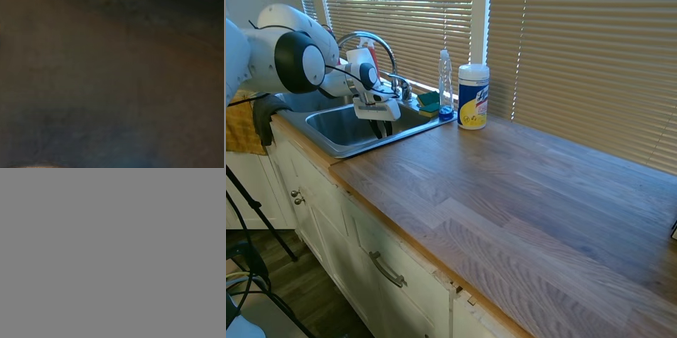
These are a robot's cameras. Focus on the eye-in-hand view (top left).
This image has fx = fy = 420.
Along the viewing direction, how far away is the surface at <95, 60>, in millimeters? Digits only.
249

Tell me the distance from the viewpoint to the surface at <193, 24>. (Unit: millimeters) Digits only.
258

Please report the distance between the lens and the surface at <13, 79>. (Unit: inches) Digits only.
9.4

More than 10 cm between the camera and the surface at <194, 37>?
yes

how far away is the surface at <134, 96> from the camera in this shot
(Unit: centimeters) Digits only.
25.2

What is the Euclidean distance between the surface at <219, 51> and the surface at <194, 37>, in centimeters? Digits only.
1.7

